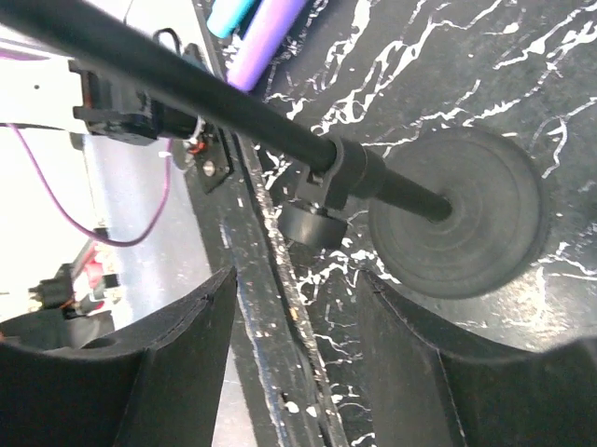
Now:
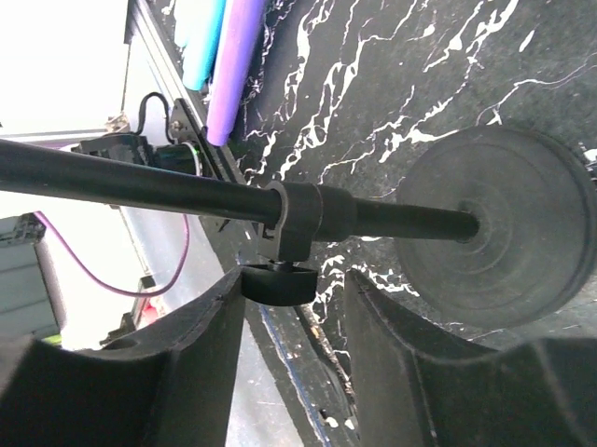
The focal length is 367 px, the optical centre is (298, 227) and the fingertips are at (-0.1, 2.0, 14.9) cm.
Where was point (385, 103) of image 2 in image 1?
[442, 93]
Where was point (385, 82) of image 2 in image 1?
[447, 71]
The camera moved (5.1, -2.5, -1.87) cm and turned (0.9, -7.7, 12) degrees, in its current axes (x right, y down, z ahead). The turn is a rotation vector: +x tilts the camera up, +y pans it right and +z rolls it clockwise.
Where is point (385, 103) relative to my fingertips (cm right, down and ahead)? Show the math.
In image 1: (442, 93)
Lens distortion: small
Corrected for the turn = (442, 93) rotated by (-0.9, 7.7, -12) degrees = (468, 58)
Shift in x = 468 − 385 = 83 px
Pixels from centre = 468 − 298 = 170 px
Depth = (focal length × move right − pixels from centre × move ahead) ÷ shift = (367 × 5.1 − 170 × (-1.87)) ÷ 83 = (1871.7 − (-317.9)) ÷ 83 = 2189.6 ÷ 83 = 26.4 cm
Right of the camera = (x − centre x) × depth ÷ focal length = (385 − 298) × 26.4 ÷ 367 = 6.3 cm
Down from the camera = (y − centre y) × depth ÷ focal length = (103 − 227) × 26.4 ÷ 367 = -8.9 cm
From the fingertips = (right, down, depth) − fingertips = (6.3, -8.9, 26.4) − (-0.1, 2.0, 14.9) = (6.4, -10.9, 11.5) cm
Would the fingertips close on that exact spot? no
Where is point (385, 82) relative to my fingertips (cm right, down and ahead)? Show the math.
In image 1: (447, 71)
Lens distortion: small
Corrected for the turn = (447, 71) rotated by (-0.9, 7.7, -12) degrees = (468, 34)
Shift in x = 468 − 385 = 83 px
Pixels from centre = 468 − 298 = 170 px
Depth = (focal length × move right − pixels from centre × move ahead) ÷ shift = (367 × 5.1 − 170 × (-1.87)) ÷ 83 = (1871.7 − (-317.9)) ÷ 83 = 2189.6 ÷ 83 = 26.4 cm
Right of the camera = (x − centre x) × depth ÷ focal length = (385 − 298) × 26.4 ÷ 367 = 6.3 cm
Down from the camera = (y − centre y) × depth ÷ focal length = (82 − 227) × 26.4 ÷ 367 = -10.4 cm
From the fingertips = (right, down, depth) − fingertips = (6.3, -10.4, 26.4) − (-0.1, 2.0, 14.9) = (6.4, -12.4, 11.5) cm
Would the fingertips close on that exact spot? no
